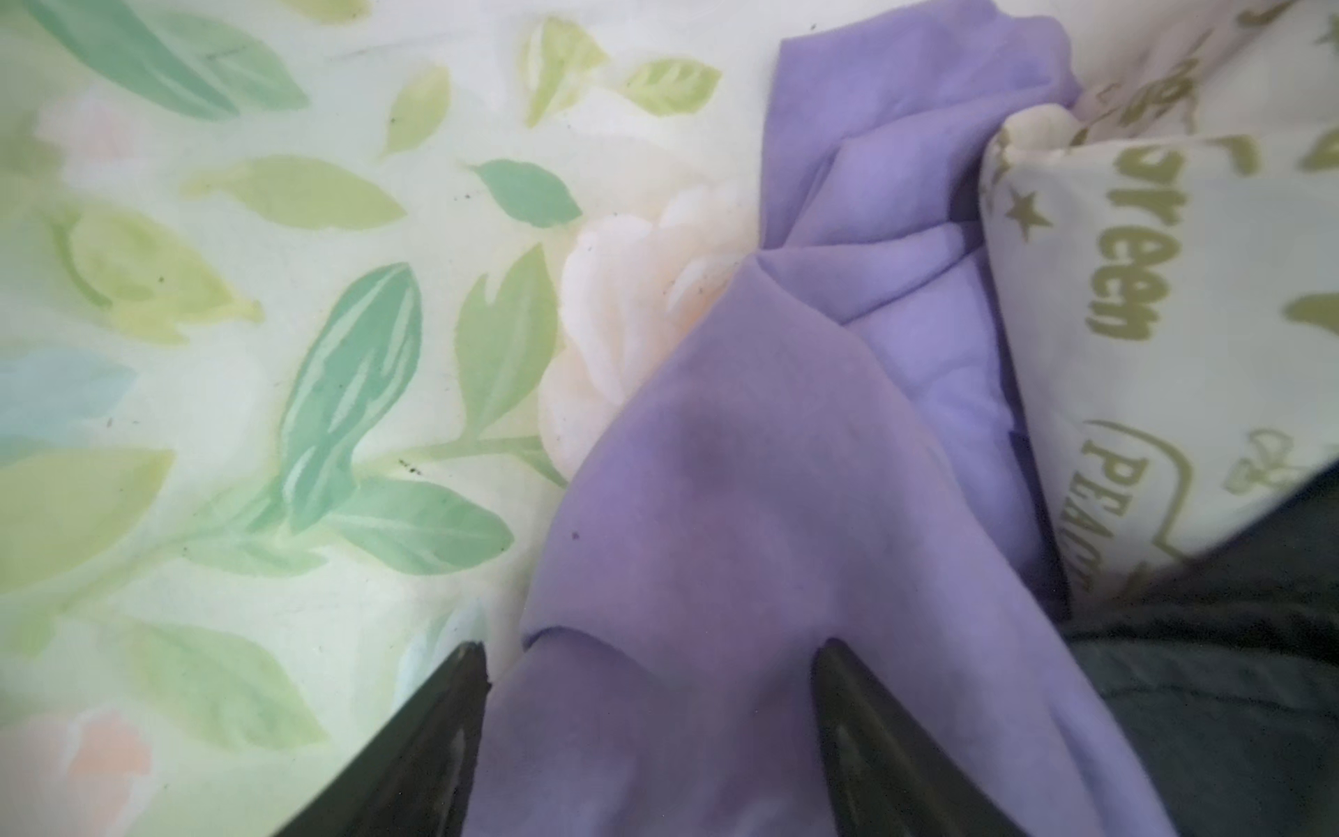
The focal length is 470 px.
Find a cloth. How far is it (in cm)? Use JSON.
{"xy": [1160, 196], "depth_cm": 8.6}
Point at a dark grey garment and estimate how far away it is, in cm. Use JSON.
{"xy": [1211, 667], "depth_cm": 9.7}
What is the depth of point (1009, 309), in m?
0.123
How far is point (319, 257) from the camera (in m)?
0.115
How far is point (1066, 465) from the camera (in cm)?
12.0
